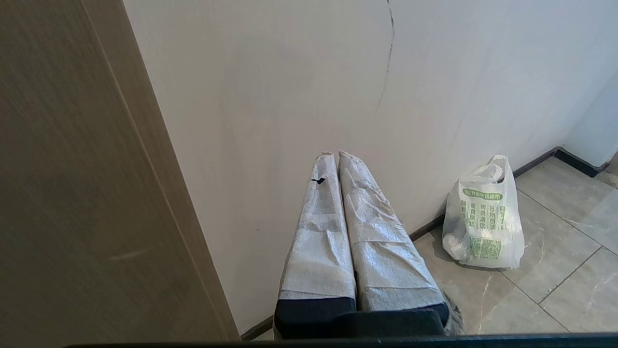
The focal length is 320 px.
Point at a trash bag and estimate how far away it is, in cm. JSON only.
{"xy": [484, 218], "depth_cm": 97.9}
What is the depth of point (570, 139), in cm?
140.6
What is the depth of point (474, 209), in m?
0.986
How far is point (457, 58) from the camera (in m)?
0.599
